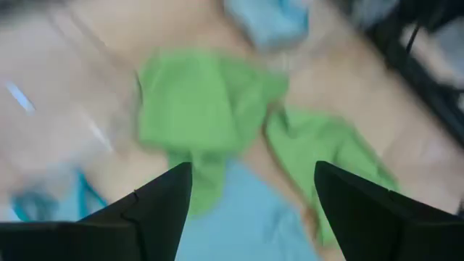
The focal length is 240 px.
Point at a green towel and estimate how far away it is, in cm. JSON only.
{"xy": [208, 93], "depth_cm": 32.5}
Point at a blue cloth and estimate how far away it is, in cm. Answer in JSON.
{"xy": [271, 19], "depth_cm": 40.9}
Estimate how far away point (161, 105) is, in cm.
31.1
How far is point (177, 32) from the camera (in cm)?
38.5
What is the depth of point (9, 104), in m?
0.289
